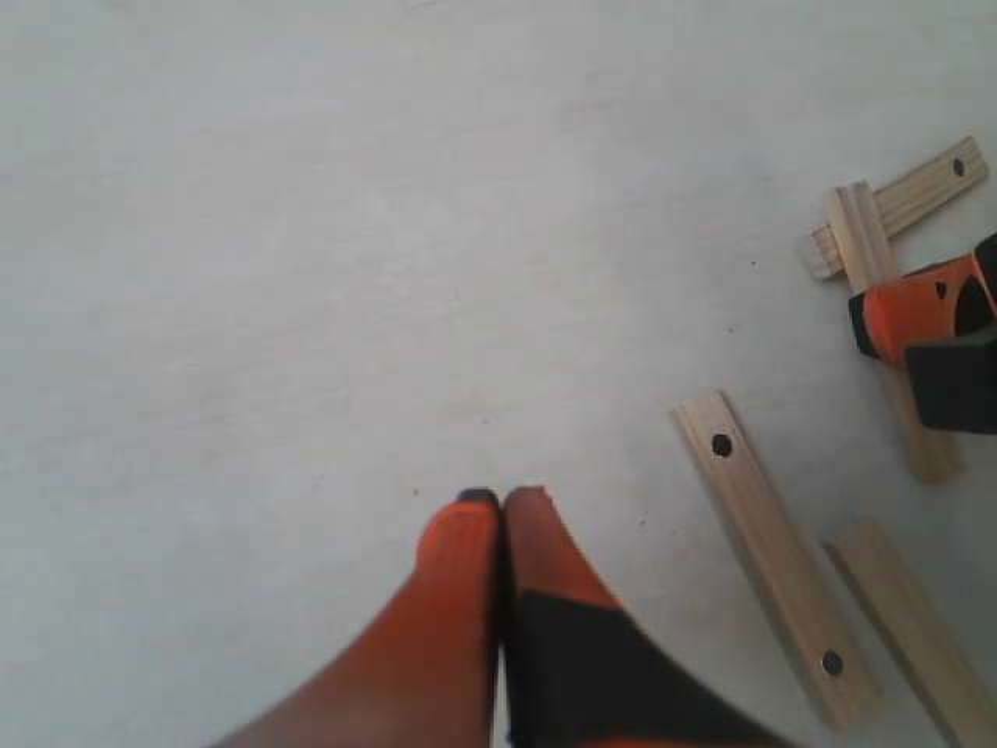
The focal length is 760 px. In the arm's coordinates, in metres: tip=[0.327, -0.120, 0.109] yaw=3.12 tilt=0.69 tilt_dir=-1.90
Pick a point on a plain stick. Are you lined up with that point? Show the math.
Plain stick: at (919, 631)
Where the gripper would land, going straight down: (402, 555)
Error right in the image ≈ 0.174 m
Error up in the image ≈ -0.022 m
Image right, in the arm's axes = (cos(yaw), sin(yaw)) = (cos(3.12), sin(3.12)) = (-1.000, 0.022)
Image up, in the arm's axes = (-sin(yaw), cos(yaw)) = (-0.022, -1.000)
Move = error right * image right + error up * image up = 0.174 * (-1.000, 0.022) + (-0.022) * (-0.022, -1.000) = (-0.174, 0.026) m
New position = tip + move = (0.327, -0.120) + (-0.174, 0.026) = (0.153, -0.094) m
Length of the move = sqrt((-0.174)^2 + 0.026^2) = 0.176 m
Lined up (within 0.02 m)? 0.176 >= 0.02, so no
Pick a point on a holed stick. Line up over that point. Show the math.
Holed stick: at (775, 555)
Where the gripper would land, going straight down: (402, 555)
Error right in the image ≈ 0.123 m
Error up in the image ≈ 0.002 m
Image right, in the arm's axes = (cos(yaw), sin(yaw)) = (cos(3.12), sin(3.12)) = (-1.000, 0.022)
Image up, in the arm's axes = (-sin(yaw), cos(yaw)) = (-0.022, -1.000)
Move = error right * image right + error up * image up = 0.123 * (-1.000, 0.022) + 0.002 * (-0.022, -1.000) = (-0.123, 0.001) m
New position = tip + move = (0.327, -0.120) + (-0.123, 0.001) = (0.204, -0.119) m
Length of the move = sqrt((-0.123)^2 + 0.001^2) = 0.123 m
Already lined up (within 0.02 m)? 0.123 >= 0.02, so no
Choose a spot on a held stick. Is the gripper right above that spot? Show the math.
Held stick: at (860, 234)
Where the gripper would land, going straight down: (402, 555)
Error right in the image ≈ 0.176 m
Error up in the image ≈ 0.124 m
Image right, in the arm's axes = (cos(yaw), sin(yaw)) = (cos(3.12), sin(3.12)) = (-1.000, 0.022)
Image up, in the arm's axes = (-sin(yaw), cos(yaw)) = (-0.022, -1.000)
Move = error right * image right + error up * image up = 0.176 * (-1.000, 0.022) + 0.124 * (-0.022, -1.000) = (-0.179, -0.120) m
New position = tip + move = (0.327, -0.120) + (-0.179, -0.120) = (0.148, -0.240) m
Length of the move = sqrt((-0.179)^2 + (-0.120)^2) = 0.216 m
Lined up (within 0.02 m)? 0.216 >= 0.02, so no
